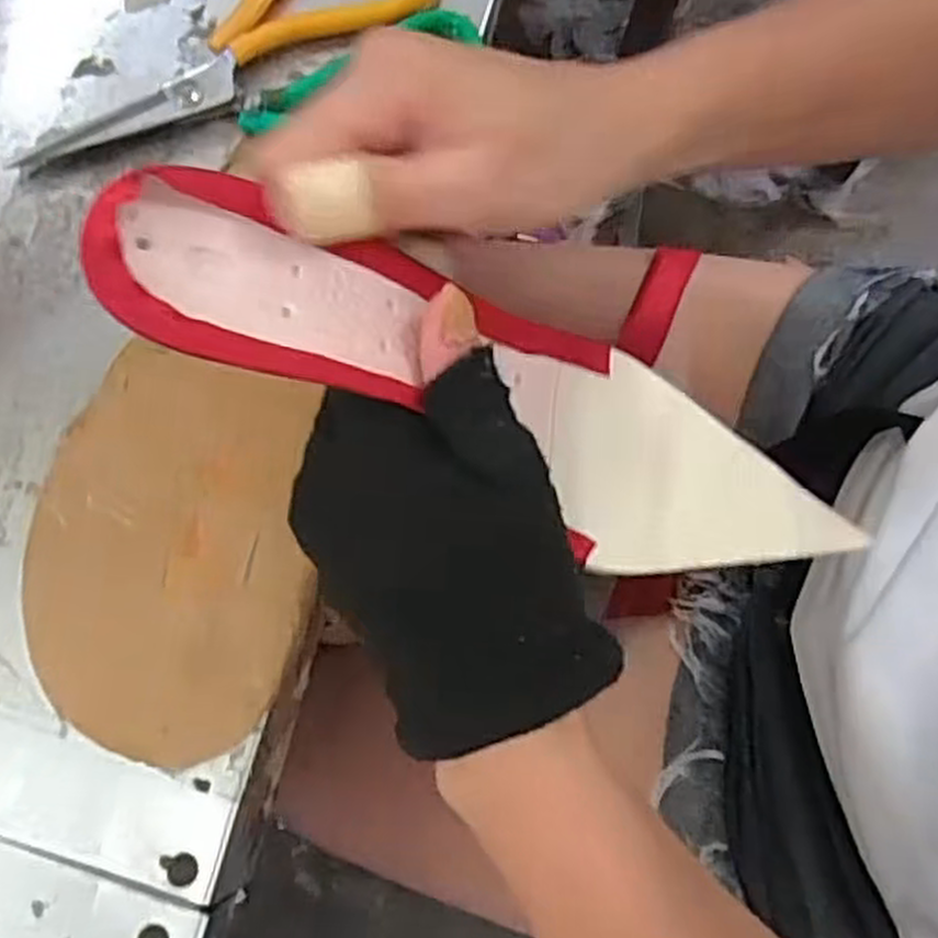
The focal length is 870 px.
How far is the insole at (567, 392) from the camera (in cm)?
24.9
